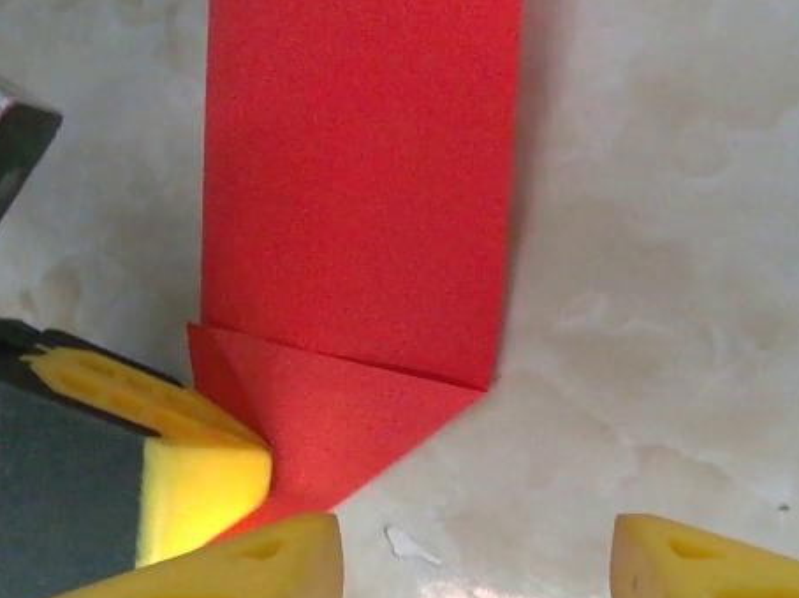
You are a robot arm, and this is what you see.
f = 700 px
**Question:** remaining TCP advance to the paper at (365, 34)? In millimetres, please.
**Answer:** 103 millimetres along the approach axis.

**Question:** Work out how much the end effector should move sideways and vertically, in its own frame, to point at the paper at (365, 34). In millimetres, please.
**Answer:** You'd move 26 millimetres to the left and 55 millimetres up.

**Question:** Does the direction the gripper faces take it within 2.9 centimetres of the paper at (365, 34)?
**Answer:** No

